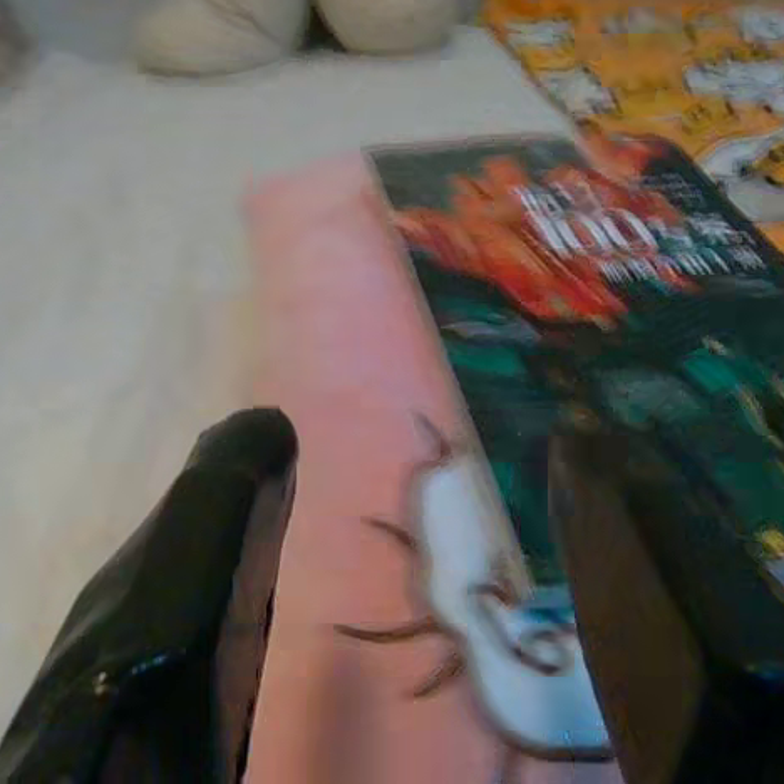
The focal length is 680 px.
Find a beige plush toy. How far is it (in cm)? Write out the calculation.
Pixel: (213, 25)
Endpoints: (139, 27), (451, 27)
Span in the image = 451 - 139 = 312 px
Actual span: about 46.9 cm
Distance from the camera = focal length * actual span / span in the image = 680 * 46.9 / 312 = 102.2 cm
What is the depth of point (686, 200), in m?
0.274
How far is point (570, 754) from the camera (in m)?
0.145
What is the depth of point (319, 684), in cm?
16.3
